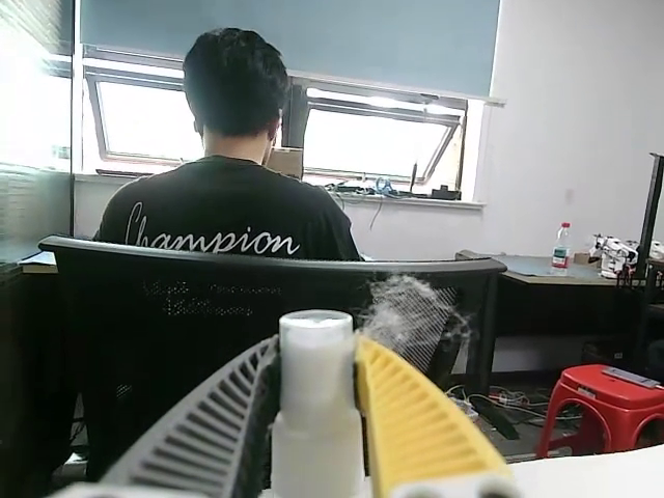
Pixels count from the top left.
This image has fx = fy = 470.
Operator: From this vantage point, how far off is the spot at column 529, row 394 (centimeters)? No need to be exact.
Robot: ~219 centimeters
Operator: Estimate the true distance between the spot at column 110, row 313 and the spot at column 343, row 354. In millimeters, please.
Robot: ~433 millimeters
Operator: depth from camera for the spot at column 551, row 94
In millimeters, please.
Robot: ~2211 millimeters
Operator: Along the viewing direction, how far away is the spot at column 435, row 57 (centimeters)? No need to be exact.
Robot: ~206 centimeters
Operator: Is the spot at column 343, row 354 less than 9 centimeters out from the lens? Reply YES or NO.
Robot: NO
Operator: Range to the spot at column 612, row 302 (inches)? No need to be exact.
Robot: ~86 inches
